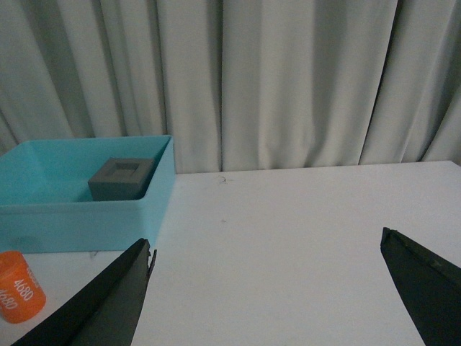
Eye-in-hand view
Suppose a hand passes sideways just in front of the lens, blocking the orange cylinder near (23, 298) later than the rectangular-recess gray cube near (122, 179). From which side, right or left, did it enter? right
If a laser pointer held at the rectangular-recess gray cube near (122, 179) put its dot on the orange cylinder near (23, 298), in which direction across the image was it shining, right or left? left
